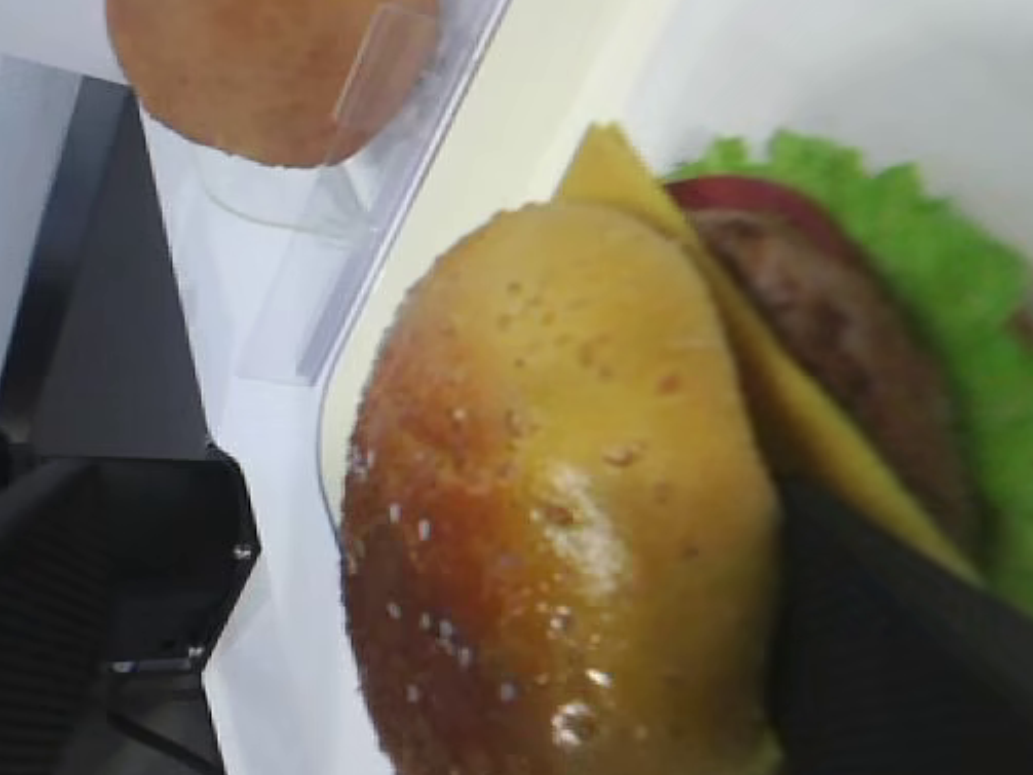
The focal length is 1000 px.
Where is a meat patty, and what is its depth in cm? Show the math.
Pixel: (830, 311)
Endpoints: (753, 213), (974, 494)
Span in pixels = sqrt((974 - 753)^2 + (494 - 213)^2) = 357 px
Actual span ≈ 4.5 cm
Depth = focal length * actual span / span in pixels = 1000 * 4.5 / 357 = 12.6 cm
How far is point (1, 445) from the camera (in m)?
0.444
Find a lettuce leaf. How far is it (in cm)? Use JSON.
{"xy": [958, 280], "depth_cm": 13.2}
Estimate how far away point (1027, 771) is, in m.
0.068
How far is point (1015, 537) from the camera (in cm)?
12.2
